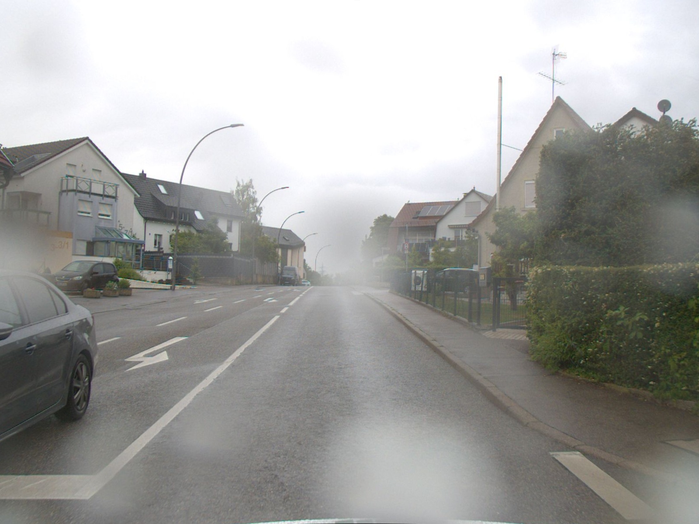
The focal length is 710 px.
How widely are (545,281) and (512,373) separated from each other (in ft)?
5.51

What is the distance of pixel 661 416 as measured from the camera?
682 cm

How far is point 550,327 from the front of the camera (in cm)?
905

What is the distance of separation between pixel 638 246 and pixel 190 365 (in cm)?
725

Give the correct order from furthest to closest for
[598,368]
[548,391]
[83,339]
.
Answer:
[598,368], [548,391], [83,339]

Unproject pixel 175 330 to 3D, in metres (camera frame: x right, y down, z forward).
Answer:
(-4.00, 1.50, 16.27)

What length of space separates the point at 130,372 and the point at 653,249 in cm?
827

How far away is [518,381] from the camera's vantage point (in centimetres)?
846

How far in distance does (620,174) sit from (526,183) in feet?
83.8

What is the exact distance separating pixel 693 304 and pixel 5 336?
245 inches

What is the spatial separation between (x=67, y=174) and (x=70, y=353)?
51.8 metres

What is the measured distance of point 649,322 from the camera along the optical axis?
25.1 ft

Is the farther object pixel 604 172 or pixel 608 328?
pixel 604 172

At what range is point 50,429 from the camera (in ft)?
21.3

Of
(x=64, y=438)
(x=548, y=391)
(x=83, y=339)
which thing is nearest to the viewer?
(x=64, y=438)

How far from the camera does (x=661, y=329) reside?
6.85 metres

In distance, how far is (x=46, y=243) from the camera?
1541 inches

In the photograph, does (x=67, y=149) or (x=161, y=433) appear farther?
(x=67, y=149)

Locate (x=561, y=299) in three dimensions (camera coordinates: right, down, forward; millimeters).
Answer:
(2802, 476, 9298)

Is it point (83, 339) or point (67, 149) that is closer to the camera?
point (83, 339)

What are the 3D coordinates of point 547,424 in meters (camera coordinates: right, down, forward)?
(1.83, 1.44, 6.53)

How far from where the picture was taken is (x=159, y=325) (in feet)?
57.8

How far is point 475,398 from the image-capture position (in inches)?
306
